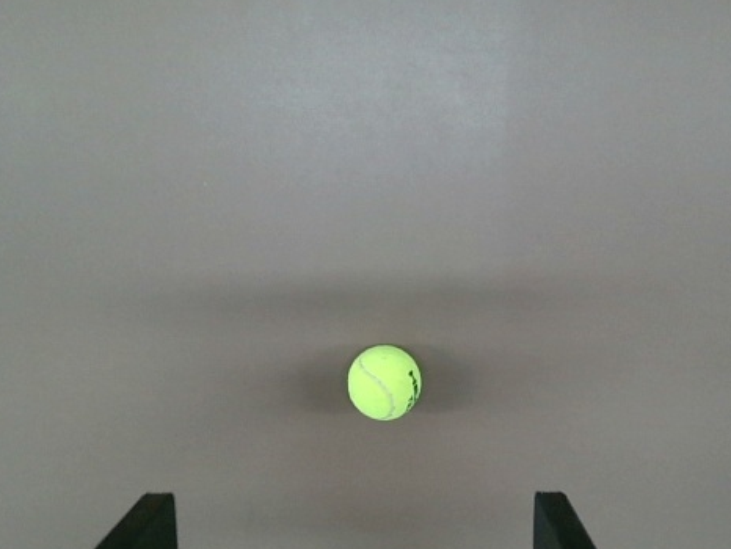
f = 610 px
<question>Which side of the fingers is the ball on, and how far over in mm? Use a full sentence.</question>
<answer>I need to move sideways to line up with the ball, and the move is 1 millimeter right.</answer>
<question>What forward advance puts the fingertips level with the ball in mm? Use a full sentence.</question>
<answer>The fingertips would draw even with the ball after a forward move of 342 millimeters.</answer>
